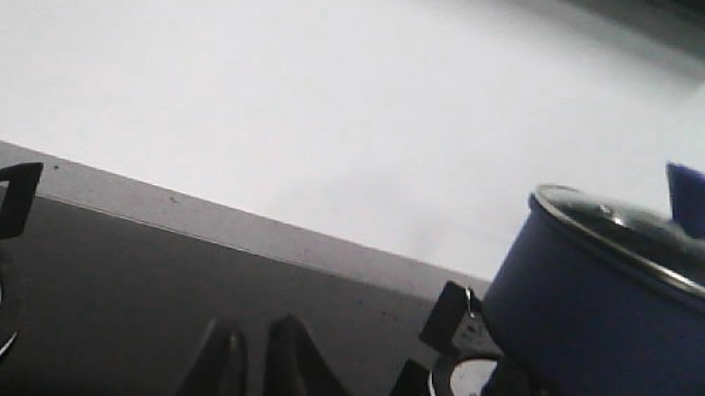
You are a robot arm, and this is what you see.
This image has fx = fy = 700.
**Question:** how far the lid @ x=685, y=256 from gripper fingers
Options: 17 centimeters | 32 centimeters
**Answer:** 32 centimeters

